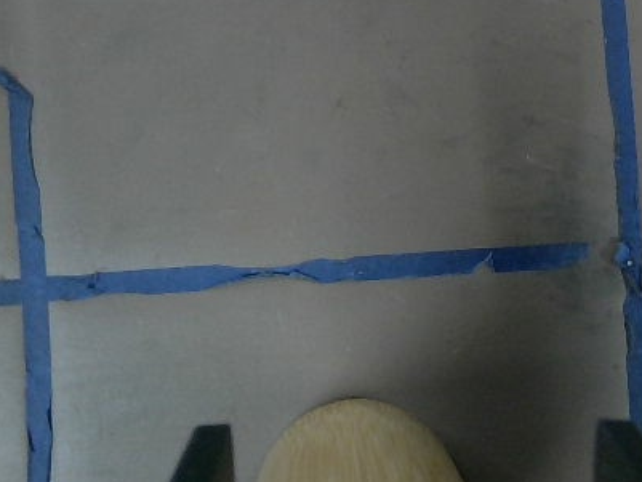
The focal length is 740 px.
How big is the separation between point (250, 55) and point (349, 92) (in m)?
0.042

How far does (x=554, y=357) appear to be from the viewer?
0.966 feet

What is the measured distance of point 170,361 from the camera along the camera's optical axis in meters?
0.298

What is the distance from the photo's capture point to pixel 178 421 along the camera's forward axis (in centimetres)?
30.0

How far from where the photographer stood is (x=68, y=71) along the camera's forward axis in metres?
0.292

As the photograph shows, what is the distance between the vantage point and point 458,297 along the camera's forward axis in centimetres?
29.4

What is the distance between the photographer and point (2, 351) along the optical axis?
300 millimetres

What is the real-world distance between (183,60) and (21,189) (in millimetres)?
81

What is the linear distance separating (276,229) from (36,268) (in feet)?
0.310

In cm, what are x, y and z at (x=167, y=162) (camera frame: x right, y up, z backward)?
(-6.0, 3.1, -29.3)

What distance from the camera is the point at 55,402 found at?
30.0 centimetres

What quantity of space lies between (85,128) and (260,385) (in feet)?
0.399

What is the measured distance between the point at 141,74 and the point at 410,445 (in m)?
0.172

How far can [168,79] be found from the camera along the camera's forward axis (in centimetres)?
29.1

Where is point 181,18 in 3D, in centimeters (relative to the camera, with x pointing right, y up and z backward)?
(-5.5, 8.8, -28.9)

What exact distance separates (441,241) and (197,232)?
0.315 ft

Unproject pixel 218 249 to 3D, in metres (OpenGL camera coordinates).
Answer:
(-0.040, -0.003, -0.295)

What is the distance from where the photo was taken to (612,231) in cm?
29.1
